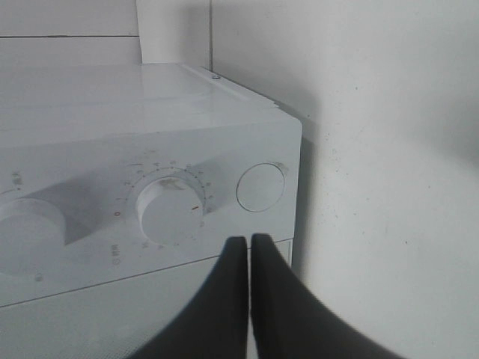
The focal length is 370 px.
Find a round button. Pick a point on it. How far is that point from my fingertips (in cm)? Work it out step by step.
Where the fingertips would meet: at (255, 292), depth ≈ 11.6 cm
Round button: at (260, 188), depth ≈ 24.8 cm
Ahead = object depth − fingertip depth = 24.8 − 11.6 = 13.2 cm
Right of the fingertips ≈ 0.8 cm
Down from the fingertips ≈ -2.4 cm
Distance = √(ahead² + right² + down²) = √(13.2² + 0.8² + (-2.4)²) = 13.4 cm
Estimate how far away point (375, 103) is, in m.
0.204
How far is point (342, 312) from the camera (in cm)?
25.4
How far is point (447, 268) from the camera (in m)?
0.171
